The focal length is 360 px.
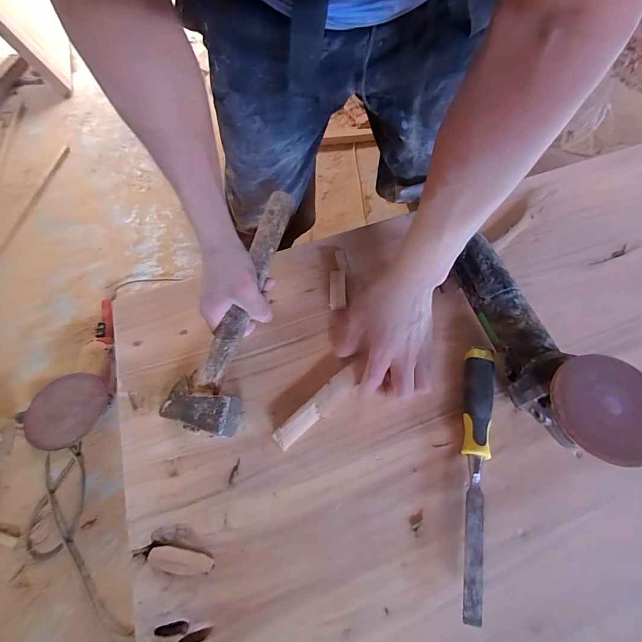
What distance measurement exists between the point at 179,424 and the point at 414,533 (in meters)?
0.279

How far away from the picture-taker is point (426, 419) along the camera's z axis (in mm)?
410

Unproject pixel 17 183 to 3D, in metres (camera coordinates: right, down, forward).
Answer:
(-1.155, -0.523, 1.370)

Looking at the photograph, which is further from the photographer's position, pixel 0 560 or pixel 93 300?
pixel 93 300

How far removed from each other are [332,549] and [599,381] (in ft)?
0.957

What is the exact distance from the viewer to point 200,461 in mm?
396

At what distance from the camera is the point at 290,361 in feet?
1.486

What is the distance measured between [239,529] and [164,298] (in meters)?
0.314

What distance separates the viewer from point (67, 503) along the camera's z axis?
2.747 ft

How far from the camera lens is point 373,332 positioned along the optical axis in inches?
15.02

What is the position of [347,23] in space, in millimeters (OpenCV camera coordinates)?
(29, -321, 384)

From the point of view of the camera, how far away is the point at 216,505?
0.373 metres

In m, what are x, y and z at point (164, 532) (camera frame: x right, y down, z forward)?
(-0.159, 0.215, 0.364)

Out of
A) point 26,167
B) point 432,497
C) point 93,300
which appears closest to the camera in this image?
point 432,497

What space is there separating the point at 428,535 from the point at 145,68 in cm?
50.7

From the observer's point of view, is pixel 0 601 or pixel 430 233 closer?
pixel 430 233

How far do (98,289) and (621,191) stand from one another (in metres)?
1.363

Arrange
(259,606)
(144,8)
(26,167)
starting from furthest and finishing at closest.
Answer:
(26,167)
(259,606)
(144,8)

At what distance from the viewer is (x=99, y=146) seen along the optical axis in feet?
5.152

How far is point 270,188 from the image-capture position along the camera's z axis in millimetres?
574

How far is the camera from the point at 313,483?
1.239 feet

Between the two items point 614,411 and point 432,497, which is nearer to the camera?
point 614,411

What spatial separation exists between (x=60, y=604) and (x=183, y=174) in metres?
0.919
